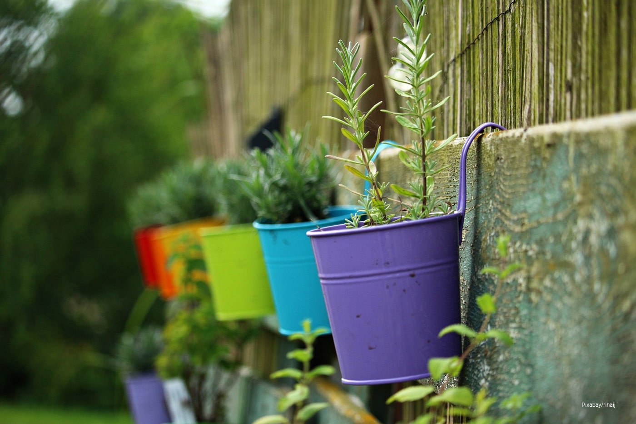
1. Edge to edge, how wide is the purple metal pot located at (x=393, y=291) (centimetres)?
12.2 centimetres
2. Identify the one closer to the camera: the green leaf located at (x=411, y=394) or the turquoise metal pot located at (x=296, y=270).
the green leaf
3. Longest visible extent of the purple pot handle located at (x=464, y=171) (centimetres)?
9.7 centimetres
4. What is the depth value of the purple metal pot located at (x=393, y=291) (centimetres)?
83.4 centimetres
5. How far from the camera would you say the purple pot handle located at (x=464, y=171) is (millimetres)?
847 millimetres
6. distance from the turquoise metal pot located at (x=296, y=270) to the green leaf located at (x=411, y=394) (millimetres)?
370 millimetres
